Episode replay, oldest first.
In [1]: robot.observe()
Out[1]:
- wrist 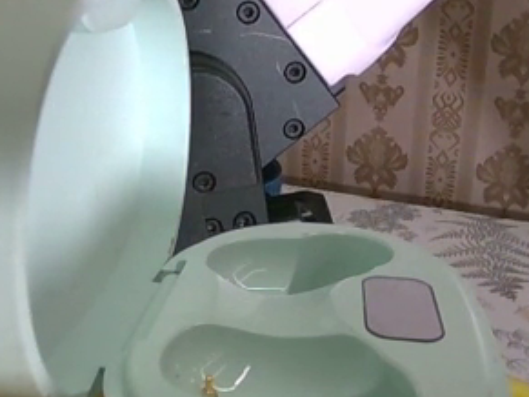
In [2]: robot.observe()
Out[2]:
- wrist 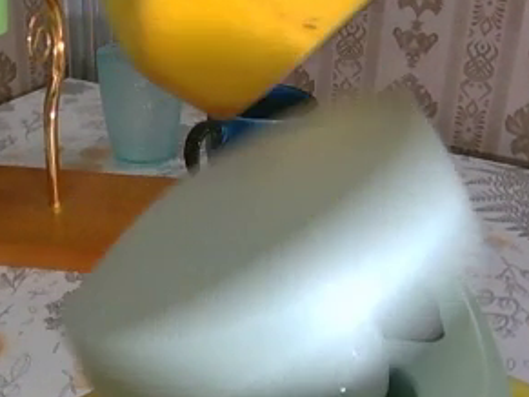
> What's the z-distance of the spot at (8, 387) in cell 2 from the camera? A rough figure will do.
15 in
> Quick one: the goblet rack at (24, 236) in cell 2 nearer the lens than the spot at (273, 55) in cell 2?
no
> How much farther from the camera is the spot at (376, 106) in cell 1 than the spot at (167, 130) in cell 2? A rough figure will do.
4 in
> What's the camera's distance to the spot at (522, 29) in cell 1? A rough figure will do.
26 in
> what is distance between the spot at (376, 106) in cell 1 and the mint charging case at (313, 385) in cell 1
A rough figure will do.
27 in
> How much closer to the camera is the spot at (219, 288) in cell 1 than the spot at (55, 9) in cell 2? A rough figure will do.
16 in
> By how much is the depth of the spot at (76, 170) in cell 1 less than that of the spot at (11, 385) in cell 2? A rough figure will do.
12 in
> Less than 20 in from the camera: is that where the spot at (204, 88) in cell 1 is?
yes
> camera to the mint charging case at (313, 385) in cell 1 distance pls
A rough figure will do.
3 in
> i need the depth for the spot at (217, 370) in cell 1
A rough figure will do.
3 in
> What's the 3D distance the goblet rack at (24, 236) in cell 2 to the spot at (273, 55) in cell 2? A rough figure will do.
17 in
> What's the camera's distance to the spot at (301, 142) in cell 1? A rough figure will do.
31 in
